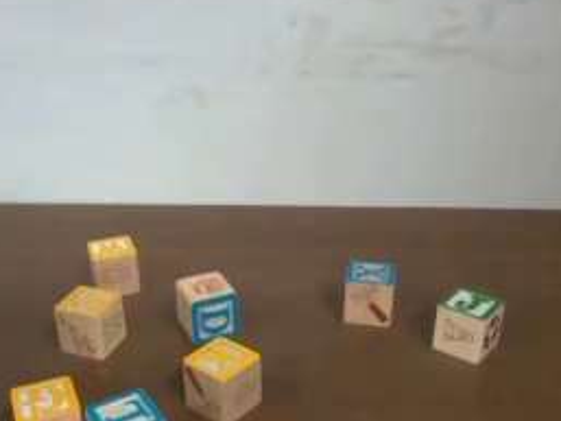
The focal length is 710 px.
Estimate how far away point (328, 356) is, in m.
0.428
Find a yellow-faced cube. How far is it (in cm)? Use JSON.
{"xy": [221, 365], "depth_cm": 36.9}
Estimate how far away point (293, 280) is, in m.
0.512
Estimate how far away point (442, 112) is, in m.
0.582
